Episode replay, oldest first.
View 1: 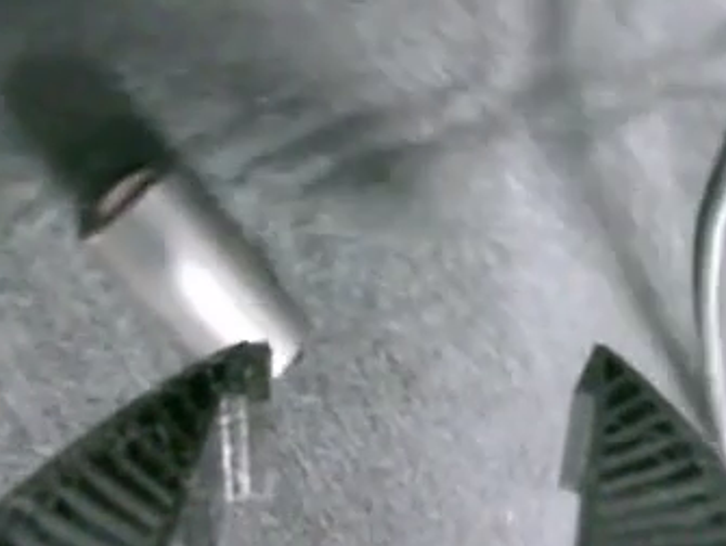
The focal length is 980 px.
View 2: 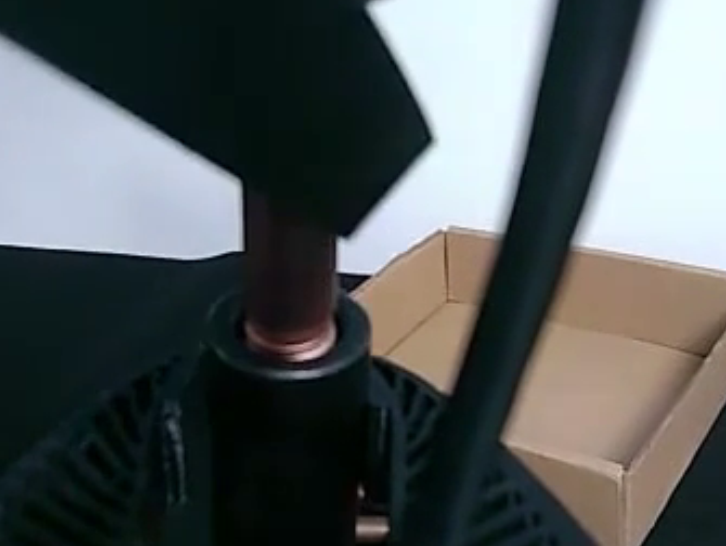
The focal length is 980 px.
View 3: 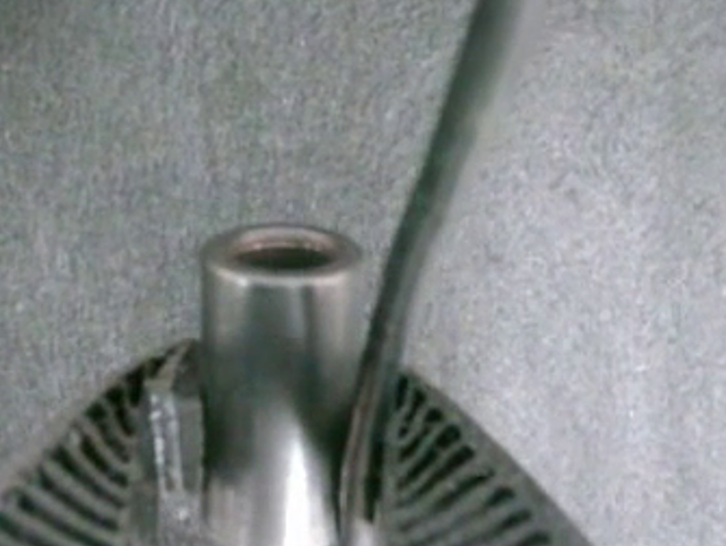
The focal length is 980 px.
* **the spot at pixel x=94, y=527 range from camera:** 94 mm
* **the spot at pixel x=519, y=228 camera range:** 248 mm
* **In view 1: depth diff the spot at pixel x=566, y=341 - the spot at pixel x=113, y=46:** 32 mm
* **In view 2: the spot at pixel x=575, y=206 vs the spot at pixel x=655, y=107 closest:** the spot at pixel x=575, y=206
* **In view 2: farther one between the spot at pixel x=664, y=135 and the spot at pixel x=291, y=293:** the spot at pixel x=664, y=135
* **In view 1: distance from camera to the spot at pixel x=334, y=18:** 142 mm
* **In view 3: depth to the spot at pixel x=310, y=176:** 242 mm
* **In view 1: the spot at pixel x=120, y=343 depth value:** 171 mm
